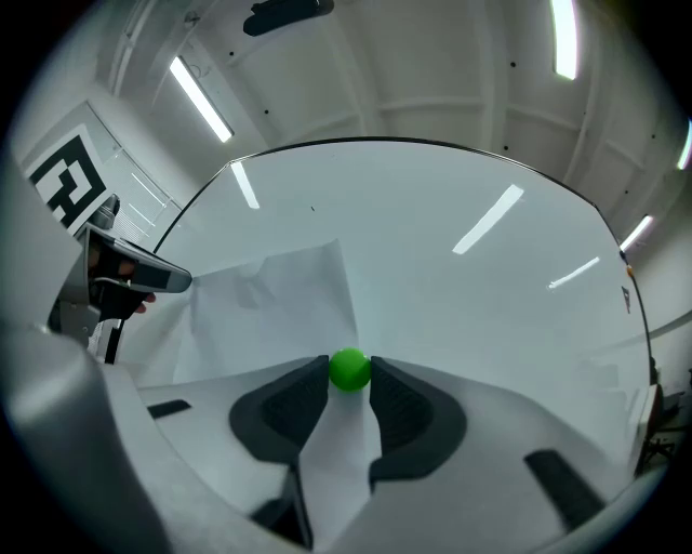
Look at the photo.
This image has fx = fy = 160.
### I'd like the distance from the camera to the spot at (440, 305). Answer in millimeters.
about 123 mm

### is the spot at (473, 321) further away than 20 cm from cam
no

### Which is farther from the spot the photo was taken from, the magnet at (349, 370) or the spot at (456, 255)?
the spot at (456, 255)

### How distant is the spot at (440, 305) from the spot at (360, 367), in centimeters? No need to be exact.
about 8 cm

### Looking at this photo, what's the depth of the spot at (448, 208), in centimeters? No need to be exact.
about 17 cm

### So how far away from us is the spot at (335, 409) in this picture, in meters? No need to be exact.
about 0.10 m

